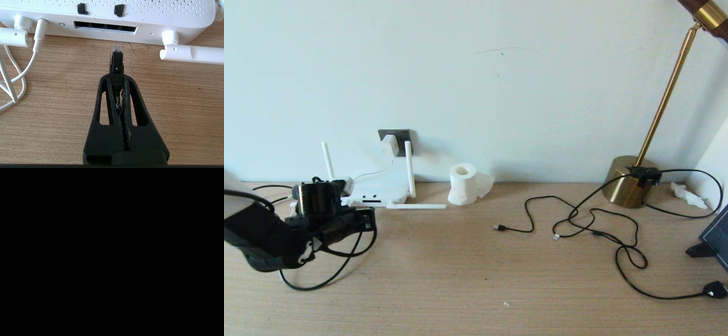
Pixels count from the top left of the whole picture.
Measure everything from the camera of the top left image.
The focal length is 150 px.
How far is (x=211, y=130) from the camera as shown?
0.521 feet

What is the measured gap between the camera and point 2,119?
0.461 ft

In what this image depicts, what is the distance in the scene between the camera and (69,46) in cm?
16.6

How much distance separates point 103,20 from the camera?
0.453 feet

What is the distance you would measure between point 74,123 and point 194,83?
0.14m

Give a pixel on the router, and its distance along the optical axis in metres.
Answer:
(103,14), 0.136 metres

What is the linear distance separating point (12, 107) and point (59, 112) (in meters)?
0.05

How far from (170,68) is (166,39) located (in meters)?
0.04

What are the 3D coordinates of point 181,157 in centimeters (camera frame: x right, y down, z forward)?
(6.7, 7.2, 14.9)

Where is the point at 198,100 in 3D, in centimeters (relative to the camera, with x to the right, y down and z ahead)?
(9.3, 1.8, 16.6)

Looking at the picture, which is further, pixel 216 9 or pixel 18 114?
pixel 216 9

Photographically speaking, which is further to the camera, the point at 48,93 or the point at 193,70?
the point at 193,70

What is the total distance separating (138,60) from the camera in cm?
17.1

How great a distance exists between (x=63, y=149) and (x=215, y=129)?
0.505 feet

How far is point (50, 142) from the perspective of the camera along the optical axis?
0.14m

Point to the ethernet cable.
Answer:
(116, 63)

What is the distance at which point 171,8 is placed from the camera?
14.4 cm

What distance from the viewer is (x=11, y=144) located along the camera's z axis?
0.14 meters

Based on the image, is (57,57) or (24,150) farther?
(57,57)
